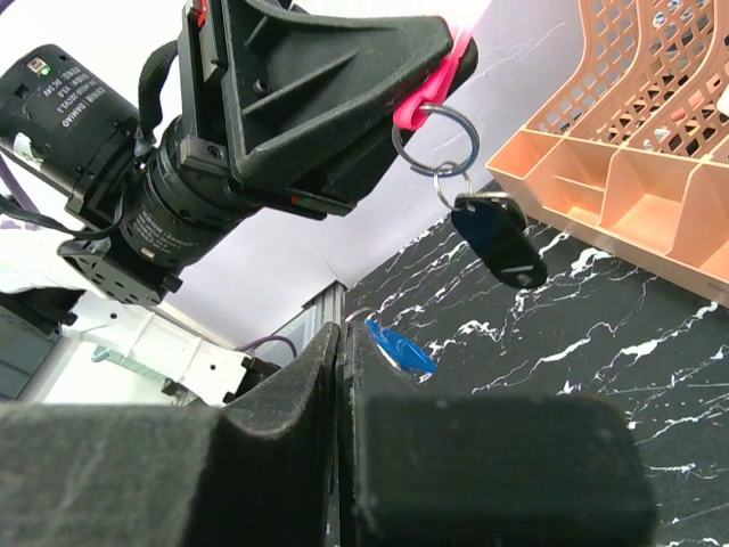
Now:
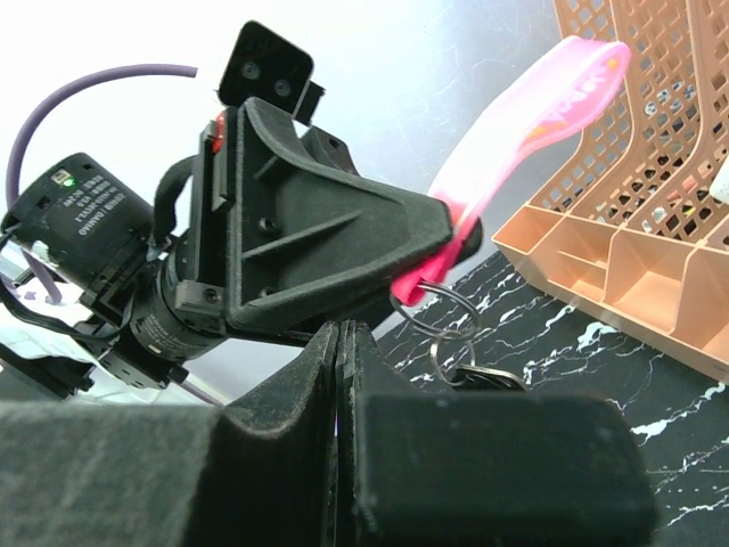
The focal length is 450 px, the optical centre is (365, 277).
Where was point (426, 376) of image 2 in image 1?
[418, 308]
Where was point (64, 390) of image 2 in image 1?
[48, 326]
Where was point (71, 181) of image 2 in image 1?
moved
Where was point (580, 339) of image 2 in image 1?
[573, 265]
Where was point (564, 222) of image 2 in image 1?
[562, 145]
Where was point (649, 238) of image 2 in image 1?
[652, 156]
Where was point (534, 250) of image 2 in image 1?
[530, 174]
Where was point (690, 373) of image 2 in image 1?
[684, 294]
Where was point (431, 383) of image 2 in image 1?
[423, 316]
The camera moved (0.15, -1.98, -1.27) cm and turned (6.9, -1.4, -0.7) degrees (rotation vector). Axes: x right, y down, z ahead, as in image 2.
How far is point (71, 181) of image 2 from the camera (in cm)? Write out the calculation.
In image 1: it moved, so can't triangulate
Estimated depth ≈ 20.9 cm
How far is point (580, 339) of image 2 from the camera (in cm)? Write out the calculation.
In image 1: (573, 265)
Lens distortion: small
With the camera's turn undone = (573, 265) rotated by (-6.9, 1.4, 0.7) degrees = (587, 322)
Shift in y = 322 - 339 = -17 px
Pixels from centre = 322 - 277 = 45 px
Depth = (focal length · move down - pixels from centre · move ahead) / shift = (450 · (-1.98) - 45 · (-1.27)) / (-17) = (-891 - (-57.15)) / (-17) = -833.85 / (-17) = 49.1 cm
